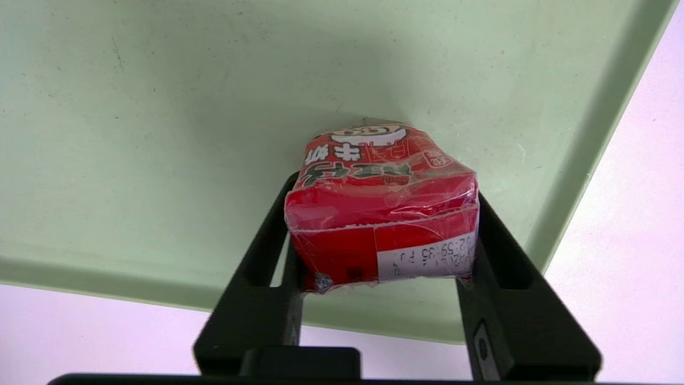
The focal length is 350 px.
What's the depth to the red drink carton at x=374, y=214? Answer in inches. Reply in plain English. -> The z-distance from the camera to the red drink carton at x=374, y=214 is 3.4 inches.
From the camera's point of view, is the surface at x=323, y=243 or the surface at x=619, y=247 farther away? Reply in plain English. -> Of the surface at x=619, y=247 and the surface at x=323, y=243, the one with the larger depth is the surface at x=619, y=247.
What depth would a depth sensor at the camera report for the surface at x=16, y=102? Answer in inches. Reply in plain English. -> Measured from the camera, the surface at x=16, y=102 is 6.1 inches away.
